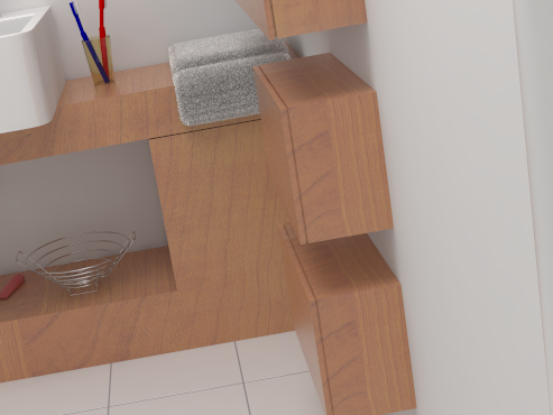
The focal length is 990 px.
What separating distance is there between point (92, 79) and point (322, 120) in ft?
3.63

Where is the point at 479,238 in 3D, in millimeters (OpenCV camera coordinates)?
(243, 36, 1234)

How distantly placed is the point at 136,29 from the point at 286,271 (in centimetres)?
95

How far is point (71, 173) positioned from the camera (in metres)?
2.84

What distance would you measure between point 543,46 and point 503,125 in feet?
0.92

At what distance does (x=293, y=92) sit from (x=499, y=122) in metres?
0.73

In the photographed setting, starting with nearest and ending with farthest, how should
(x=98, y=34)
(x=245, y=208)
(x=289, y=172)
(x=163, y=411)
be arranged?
1. (x=289, y=172)
2. (x=163, y=411)
3. (x=245, y=208)
4. (x=98, y=34)

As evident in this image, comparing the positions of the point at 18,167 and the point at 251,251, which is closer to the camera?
the point at 251,251

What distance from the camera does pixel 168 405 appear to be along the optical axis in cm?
240

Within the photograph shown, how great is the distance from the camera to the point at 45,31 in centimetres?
244

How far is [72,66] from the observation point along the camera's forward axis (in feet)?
9.00

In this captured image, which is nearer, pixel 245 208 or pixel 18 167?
pixel 245 208

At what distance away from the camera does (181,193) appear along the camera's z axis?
8.28 feet

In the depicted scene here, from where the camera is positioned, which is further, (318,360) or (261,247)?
(261,247)

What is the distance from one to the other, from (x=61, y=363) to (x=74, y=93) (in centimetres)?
72

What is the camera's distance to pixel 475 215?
123 centimetres

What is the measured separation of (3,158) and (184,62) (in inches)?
20.2

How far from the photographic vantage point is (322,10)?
5.31 feet

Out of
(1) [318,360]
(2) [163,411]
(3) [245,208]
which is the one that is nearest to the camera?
(1) [318,360]

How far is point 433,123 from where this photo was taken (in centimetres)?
134

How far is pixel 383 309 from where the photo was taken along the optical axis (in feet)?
5.89

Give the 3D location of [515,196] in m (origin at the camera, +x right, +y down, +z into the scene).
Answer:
(0.25, -0.01, 1.07)

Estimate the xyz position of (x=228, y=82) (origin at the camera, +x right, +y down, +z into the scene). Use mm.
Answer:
(-118, -306, 2419)
